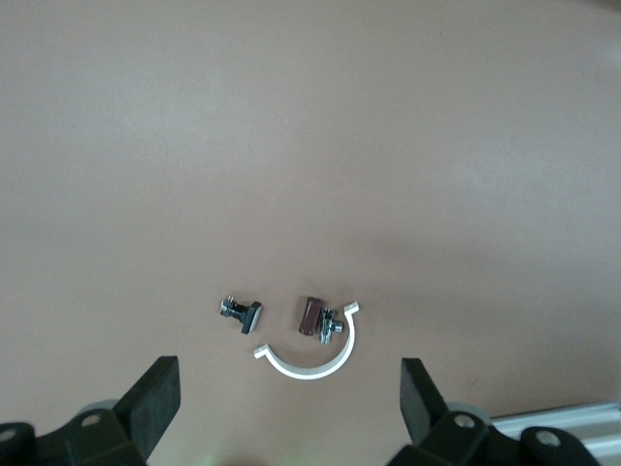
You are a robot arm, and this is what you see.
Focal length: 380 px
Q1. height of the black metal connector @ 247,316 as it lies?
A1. 0.024 m

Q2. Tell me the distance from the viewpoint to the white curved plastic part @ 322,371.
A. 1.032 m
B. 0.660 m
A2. B.

